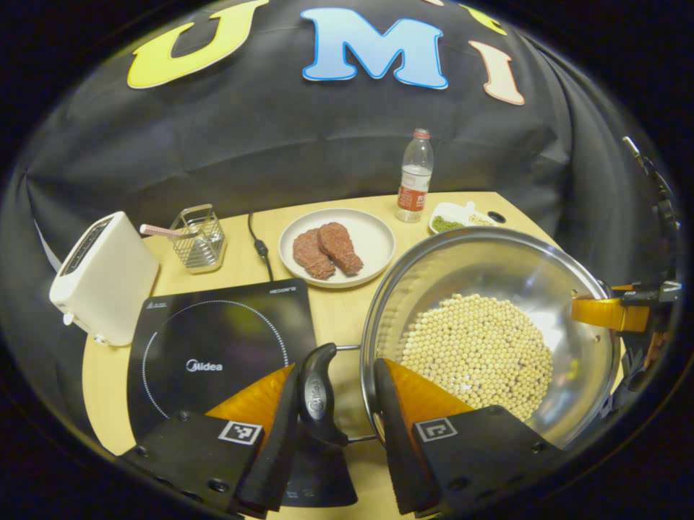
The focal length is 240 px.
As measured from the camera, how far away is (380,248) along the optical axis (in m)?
0.431

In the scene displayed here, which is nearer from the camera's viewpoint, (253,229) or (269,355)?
(269,355)

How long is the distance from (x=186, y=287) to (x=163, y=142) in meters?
0.367

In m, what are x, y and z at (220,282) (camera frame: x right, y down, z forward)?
(-0.231, 0.047, 0.378)

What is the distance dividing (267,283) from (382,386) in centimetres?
25.0

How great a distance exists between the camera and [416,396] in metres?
0.093

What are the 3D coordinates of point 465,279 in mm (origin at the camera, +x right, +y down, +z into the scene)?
(134, 24, 235)

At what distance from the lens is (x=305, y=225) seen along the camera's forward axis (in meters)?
0.470

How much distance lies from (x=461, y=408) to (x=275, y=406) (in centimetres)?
8.9

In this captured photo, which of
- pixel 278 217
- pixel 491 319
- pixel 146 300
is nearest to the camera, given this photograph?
pixel 491 319

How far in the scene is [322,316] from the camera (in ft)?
1.094

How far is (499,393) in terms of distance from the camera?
0.151 meters

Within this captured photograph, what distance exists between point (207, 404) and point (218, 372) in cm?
5.0

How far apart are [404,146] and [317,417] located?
23.51 inches

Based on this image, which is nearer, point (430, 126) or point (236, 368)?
point (236, 368)

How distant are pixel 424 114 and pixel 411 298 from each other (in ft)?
1.647

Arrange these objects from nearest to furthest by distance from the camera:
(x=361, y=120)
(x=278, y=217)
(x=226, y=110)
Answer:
(x=226, y=110), (x=361, y=120), (x=278, y=217)

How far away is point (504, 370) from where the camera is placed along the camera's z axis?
0.553ft

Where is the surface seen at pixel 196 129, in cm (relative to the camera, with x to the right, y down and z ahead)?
(-31.1, -31.7, 33.6)

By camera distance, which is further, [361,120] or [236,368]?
[361,120]

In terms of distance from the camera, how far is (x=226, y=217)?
1.741 feet

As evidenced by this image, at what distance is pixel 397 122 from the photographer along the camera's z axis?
44.2 cm

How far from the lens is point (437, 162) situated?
1.745ft
